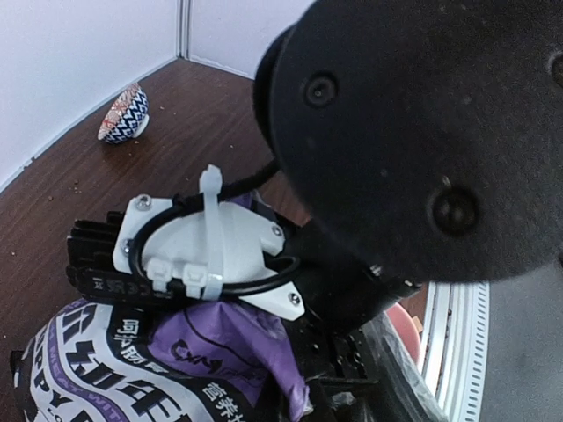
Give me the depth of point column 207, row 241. Somewhere near 10 centimetres.
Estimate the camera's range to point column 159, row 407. 8 centimetres.
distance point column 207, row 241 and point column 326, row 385 roughly 8 centimetres
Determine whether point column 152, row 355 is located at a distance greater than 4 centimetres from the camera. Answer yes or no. yes
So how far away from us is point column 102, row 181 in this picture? Point column 102, row 181 sits about 40 centimetres away.
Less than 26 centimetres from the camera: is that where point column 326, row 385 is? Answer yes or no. yes
